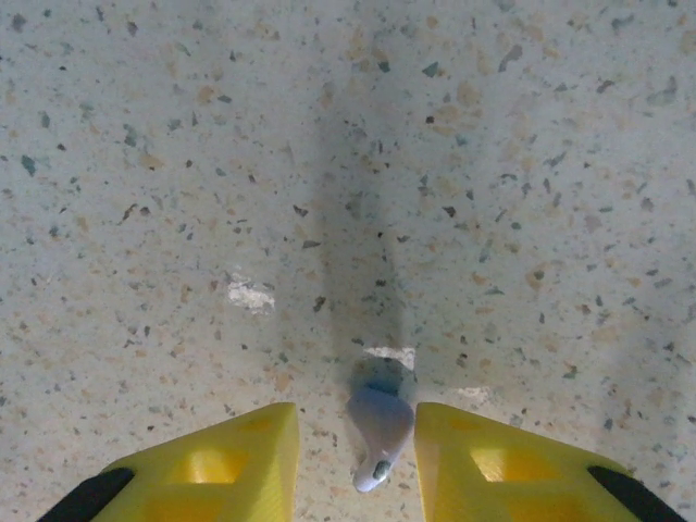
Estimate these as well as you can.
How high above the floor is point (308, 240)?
0.0 inches.

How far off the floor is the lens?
3.4 inches.

